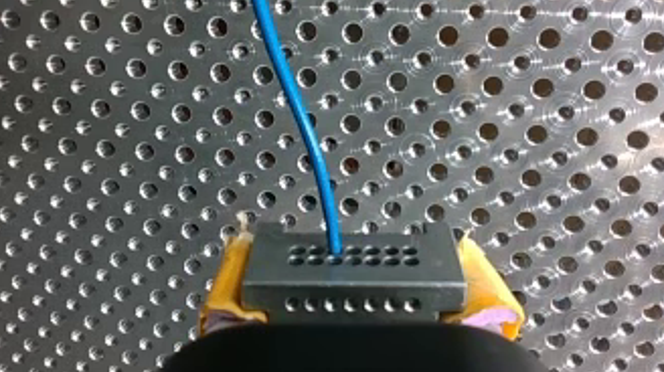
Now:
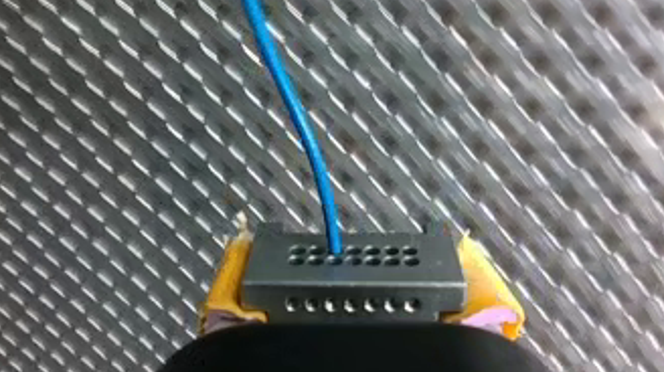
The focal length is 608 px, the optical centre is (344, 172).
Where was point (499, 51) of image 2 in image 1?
[490, 71]
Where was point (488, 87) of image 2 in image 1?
[481, 105]
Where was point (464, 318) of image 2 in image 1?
on the gripper
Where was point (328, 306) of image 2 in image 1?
moved
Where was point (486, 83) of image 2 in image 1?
[479, 101]
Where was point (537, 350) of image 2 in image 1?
hidden
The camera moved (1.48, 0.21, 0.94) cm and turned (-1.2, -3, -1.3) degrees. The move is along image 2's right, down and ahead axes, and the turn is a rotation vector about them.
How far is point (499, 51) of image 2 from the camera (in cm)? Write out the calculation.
Same point in image 1: (490, 71)
Lens distortion: small
Corrected for the turn = (490, 71) rotated by (1.2, 3, 1.3) degrees = (527, 60)
Disparity in x = 527 - 499 = 28 px
Pixels from centre = 527 - 344 = 183 px
Depth = (focal length * move right - pixels from centre * move ahead) / disparity = (608 * 1.48 - 183 * 0.94) / 28 = (899.84 - 172.02) / 28 = 727.82 / 28 = 26.0 cm
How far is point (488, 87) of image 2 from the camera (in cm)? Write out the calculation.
Same point in image 1: (481, 105)
Lens distortion: small
Corrected for the turn = (481, 105) rotated by (1.2, 3, 1.3) degrees = (517, 95)
Disparity in x = 517 - 488 = 29 px
Pixels from centre = 517 - 344 = 173 px
Depth = (focal length * move right - pixels from centre * move ahead) / disparity = (608 * 1.48 - 173 * 0.94) / 29 = (899.84 - 162.62) / 29 = 737.22 / 29 = 25.4 cm
